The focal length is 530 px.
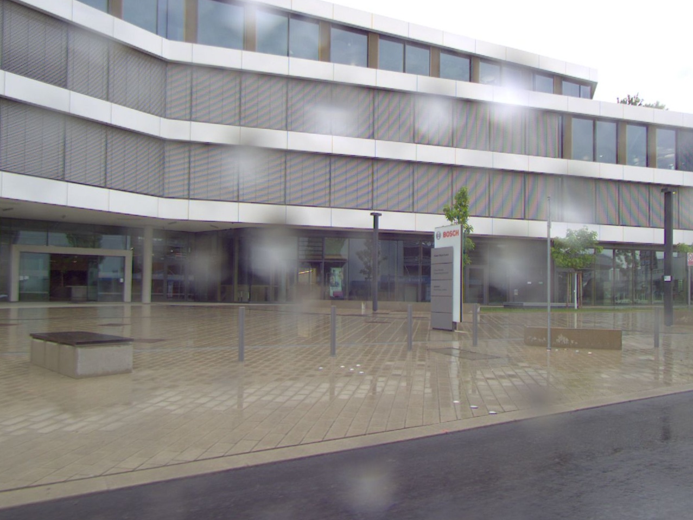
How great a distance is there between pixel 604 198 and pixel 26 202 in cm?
3580

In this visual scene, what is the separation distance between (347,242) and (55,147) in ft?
176

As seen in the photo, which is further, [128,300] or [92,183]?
[128,300]

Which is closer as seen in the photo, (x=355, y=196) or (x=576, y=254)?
(x=576, y=254)

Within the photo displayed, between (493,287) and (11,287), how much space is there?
200ft

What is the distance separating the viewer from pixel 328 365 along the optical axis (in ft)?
33.1

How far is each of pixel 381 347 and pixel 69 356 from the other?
558 centimetres

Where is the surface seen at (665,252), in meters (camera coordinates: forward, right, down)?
(18.21, 10.96, -0.26)

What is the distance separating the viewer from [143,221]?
32092 millimetres

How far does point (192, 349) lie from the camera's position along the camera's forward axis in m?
10.3

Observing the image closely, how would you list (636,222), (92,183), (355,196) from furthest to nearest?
(636,222) > (355,196) > (92,183)

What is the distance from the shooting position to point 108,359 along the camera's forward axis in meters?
7.83

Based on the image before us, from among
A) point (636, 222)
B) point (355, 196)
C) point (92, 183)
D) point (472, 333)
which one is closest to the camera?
point (472, 333)

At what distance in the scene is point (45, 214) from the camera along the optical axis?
30104 millimetres

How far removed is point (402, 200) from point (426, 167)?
2.60 m

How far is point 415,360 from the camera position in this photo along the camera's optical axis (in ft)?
29.5

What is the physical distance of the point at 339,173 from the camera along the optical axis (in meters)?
32.5

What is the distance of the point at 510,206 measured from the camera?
3573 cm

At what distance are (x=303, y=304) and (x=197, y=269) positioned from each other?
974 centimetres

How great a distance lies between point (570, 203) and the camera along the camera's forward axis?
37.1 m

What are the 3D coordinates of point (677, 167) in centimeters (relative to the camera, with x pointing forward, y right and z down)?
(3923, 2445, -656)

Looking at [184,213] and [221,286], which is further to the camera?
[221,286]

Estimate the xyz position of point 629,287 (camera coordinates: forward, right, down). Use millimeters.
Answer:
(38961, 20872, 1991)
